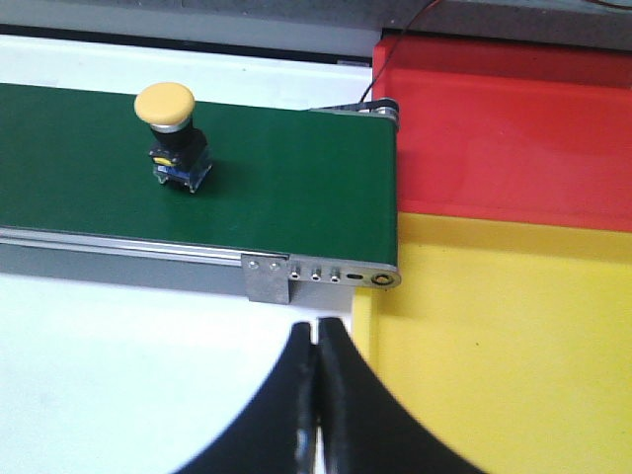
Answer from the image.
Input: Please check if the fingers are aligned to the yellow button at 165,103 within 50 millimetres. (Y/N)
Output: N
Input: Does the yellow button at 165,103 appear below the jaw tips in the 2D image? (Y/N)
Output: N
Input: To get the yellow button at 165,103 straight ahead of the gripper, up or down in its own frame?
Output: up
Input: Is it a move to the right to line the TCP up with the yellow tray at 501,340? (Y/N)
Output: Y
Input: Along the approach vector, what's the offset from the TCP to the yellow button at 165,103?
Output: 0.219 metres
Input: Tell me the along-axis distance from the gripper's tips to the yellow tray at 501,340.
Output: 0.227 metres
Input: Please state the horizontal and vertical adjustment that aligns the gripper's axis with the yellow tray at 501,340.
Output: right by 0.141 metres; down by 0.145 metres
